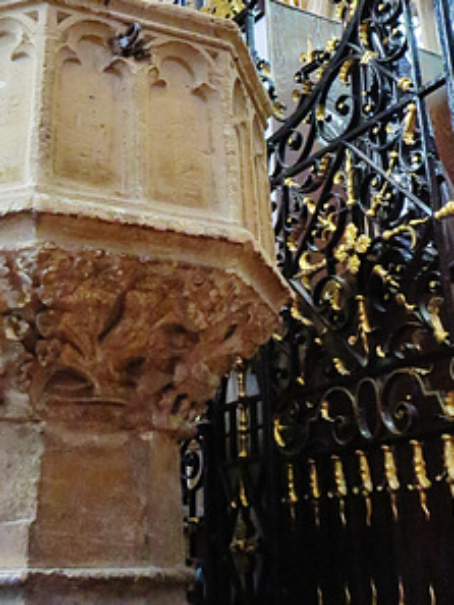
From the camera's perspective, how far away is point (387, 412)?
128 inches

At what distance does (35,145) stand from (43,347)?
44 centimetres

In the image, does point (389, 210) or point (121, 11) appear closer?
point (121, 11)

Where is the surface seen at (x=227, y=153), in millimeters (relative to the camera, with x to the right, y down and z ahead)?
(1, -361, 2247)

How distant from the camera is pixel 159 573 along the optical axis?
2.20 metres

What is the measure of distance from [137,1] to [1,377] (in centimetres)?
96

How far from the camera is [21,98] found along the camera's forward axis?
203 centimetres

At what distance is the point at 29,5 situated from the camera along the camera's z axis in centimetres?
209

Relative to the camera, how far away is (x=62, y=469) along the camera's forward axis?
2172 mm

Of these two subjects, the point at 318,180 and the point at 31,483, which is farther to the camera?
the point at 318,180

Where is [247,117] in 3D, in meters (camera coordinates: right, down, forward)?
(0.06, -0.50, 2.47)

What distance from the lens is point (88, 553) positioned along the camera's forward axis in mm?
2152

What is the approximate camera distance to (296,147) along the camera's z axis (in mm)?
4099

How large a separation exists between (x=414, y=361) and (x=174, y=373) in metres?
1.14

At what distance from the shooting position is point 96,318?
6.79 ft

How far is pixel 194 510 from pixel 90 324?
2354mm

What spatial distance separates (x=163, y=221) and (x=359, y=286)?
63.6 inches

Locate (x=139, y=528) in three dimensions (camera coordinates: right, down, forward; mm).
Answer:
(-206, 517, 2252)

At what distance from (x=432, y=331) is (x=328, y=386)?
1.77 ft

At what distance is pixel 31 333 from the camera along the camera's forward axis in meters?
2.04
